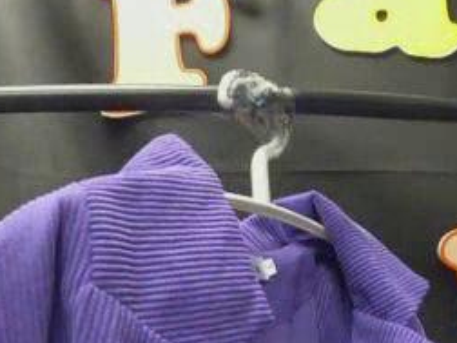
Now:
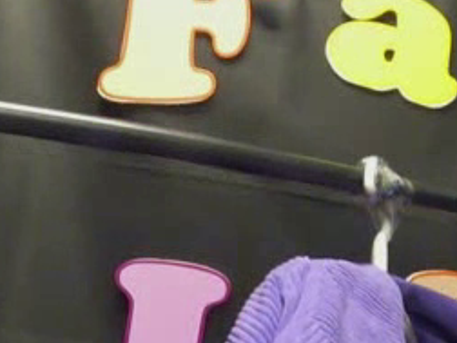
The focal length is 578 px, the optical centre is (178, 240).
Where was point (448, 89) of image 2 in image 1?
[453, 37]
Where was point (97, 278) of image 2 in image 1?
hidden
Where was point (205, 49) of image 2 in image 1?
[192, 49]
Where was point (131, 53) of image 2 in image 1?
[123, 68]
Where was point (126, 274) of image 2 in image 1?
hidden
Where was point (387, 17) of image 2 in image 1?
out of view
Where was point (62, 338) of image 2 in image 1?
out of view
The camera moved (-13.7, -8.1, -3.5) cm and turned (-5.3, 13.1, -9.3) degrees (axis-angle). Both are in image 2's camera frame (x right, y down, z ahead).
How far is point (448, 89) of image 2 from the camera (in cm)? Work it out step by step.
Match in image 1: (453, 37)
Lens distortion: too large to triangulate
Depth ≈ 80.3 cm
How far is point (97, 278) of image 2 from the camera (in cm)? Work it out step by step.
Match in image 1: hidden, so can't triangulate
Depth ≈ 72.1 cm
